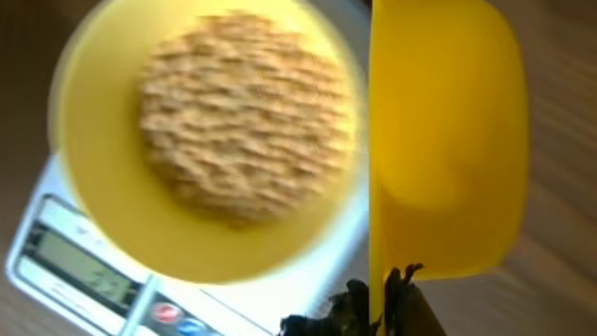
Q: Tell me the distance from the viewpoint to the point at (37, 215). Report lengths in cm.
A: 30.9
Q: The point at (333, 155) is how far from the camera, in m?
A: 0.244
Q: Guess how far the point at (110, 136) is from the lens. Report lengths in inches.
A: 9.6
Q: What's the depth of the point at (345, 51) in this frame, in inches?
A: 8.0
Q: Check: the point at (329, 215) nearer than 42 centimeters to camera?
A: yes
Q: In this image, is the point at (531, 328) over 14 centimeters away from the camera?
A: yes
